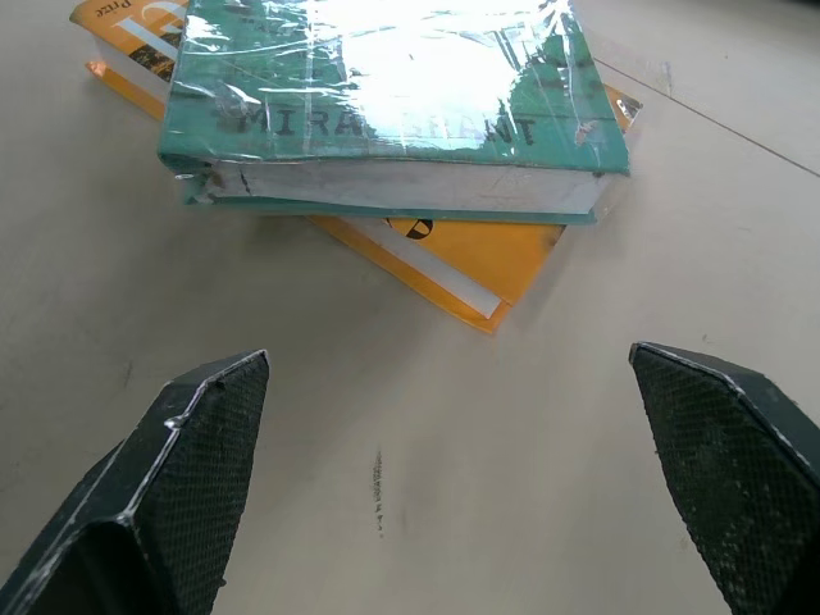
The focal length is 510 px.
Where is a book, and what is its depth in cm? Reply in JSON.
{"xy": [386, 91], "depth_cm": 19.1}
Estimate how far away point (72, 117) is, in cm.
23.4
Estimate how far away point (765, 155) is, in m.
0.274
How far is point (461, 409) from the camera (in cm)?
18.6
